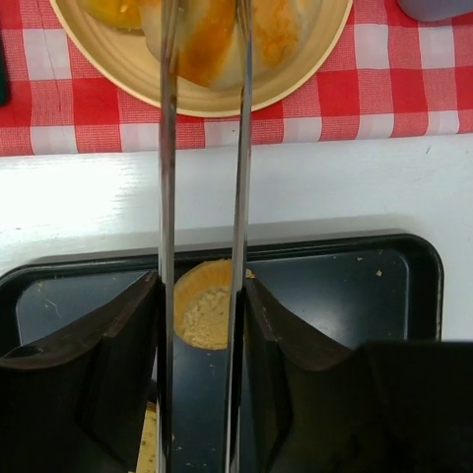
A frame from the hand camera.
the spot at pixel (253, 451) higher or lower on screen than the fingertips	lower
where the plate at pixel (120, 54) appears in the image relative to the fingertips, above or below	above
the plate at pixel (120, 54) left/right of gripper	left
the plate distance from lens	0.245 metres
